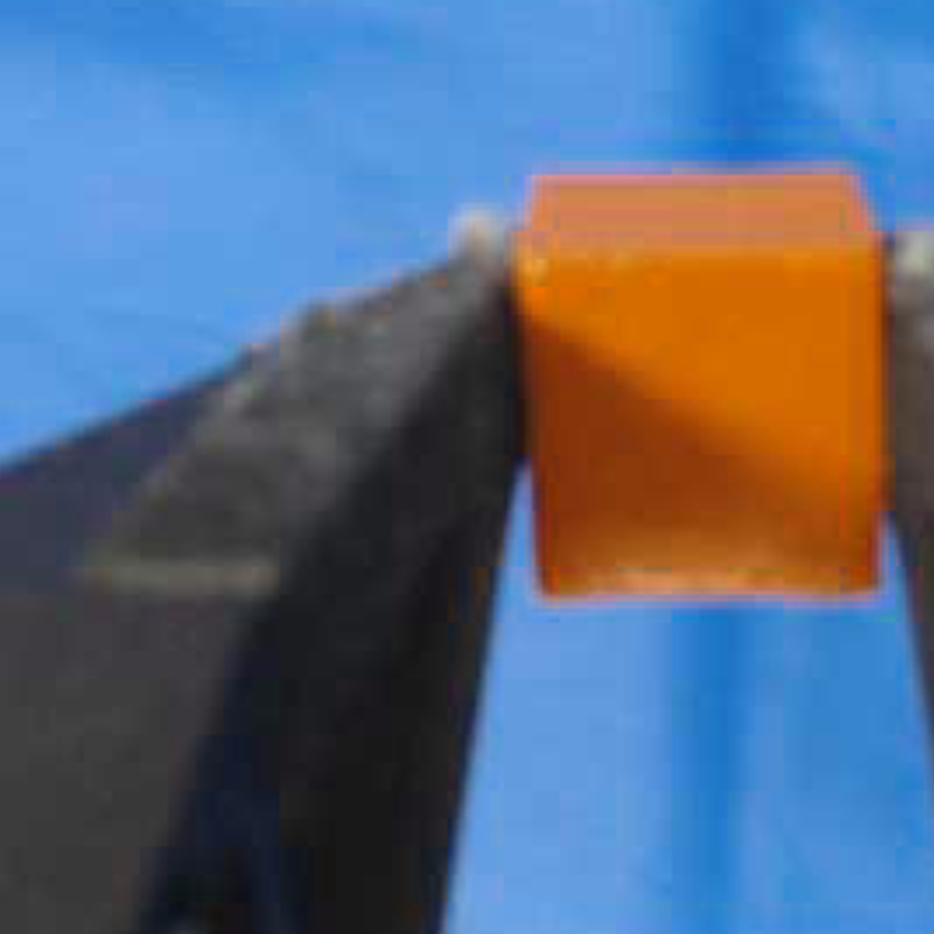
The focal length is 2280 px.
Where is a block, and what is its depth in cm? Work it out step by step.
Pixel: (704, 376)
Edges: (698, 176), (703, 596)
Size in the image = sqrt((703 - 698)**2 + (596 - 176)**2) = 420 px
Actual size ~ 2.9 cm
Depth = focal length * actual size / size in the image = 2280 * 2.9 / 420 = 15.7 cm
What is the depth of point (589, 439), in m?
0.15
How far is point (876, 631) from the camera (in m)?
0.40
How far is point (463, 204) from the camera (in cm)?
39.0
